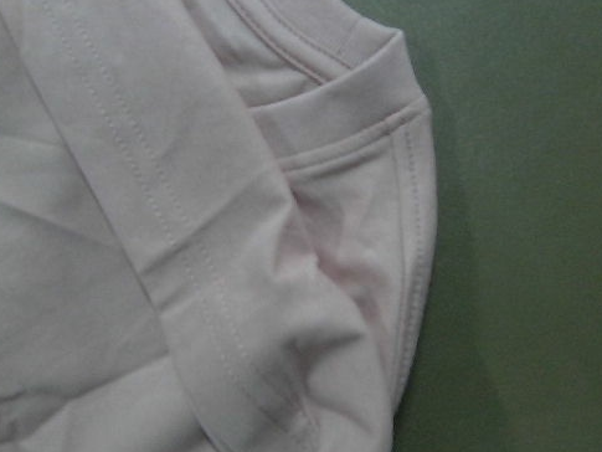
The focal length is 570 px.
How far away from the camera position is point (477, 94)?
164 millimetres

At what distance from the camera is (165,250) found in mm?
159

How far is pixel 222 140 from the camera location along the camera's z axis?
158mm

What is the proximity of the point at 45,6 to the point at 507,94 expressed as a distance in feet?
0.443

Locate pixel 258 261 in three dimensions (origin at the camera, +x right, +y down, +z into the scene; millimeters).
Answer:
(-11, 10, 155)

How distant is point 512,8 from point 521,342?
0.094 meters

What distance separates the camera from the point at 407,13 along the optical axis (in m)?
0.165

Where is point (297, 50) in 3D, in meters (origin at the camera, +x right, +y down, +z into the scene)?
(-0.001, -0.050, 0.162)

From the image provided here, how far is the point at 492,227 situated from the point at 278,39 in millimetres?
80

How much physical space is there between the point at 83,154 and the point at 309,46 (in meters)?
0.071

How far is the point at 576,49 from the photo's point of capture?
16.4 cm

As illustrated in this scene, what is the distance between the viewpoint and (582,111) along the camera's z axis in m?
0.163

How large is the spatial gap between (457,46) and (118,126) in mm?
99

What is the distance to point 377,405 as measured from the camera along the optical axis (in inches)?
5.94

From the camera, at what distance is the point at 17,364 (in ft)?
0.530

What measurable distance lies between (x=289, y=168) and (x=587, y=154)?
83mm

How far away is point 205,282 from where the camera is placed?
158 mm

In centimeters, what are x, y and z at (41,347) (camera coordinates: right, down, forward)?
(-7.4, 3.4, 16.2)
